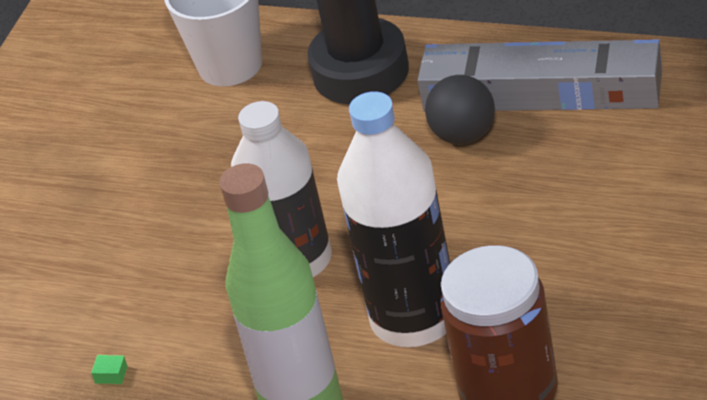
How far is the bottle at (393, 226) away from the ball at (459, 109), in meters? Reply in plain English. Measured in 3D, the distance from the bottle at (393, 226) to the ball at (459, 109) is 0.23 m.
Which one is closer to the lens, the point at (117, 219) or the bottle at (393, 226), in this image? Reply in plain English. Looking at the point at (117, 219) and the bottle at (393, 226), the camera sits closer to the bottle at (393, 226).
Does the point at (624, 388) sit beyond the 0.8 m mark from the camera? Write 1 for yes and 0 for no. 1
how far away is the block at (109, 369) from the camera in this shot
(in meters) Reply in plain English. In this image, the depth of the block at (109, 369) is roughly 1.69 m.
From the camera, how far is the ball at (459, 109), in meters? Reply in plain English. Along the camera's viewing axis, the ball at (459, 109) is 1.79 m out.
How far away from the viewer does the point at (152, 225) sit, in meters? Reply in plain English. The estimated depth of the point at (152, 225) from the camera is 1.82 m.
